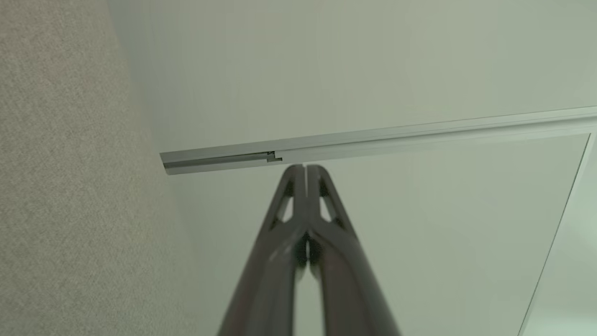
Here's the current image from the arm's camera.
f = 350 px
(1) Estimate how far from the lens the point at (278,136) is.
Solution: 75.3cm
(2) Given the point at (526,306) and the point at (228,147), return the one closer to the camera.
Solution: the point at (228,147)
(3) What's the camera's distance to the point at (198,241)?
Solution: 91.5cm
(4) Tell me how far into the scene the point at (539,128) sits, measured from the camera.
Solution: 78.1cm
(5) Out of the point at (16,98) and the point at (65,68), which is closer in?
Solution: the point at (16,98)
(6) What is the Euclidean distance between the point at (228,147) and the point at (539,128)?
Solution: 71.2cm
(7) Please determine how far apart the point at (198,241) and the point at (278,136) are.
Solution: 36.6cm
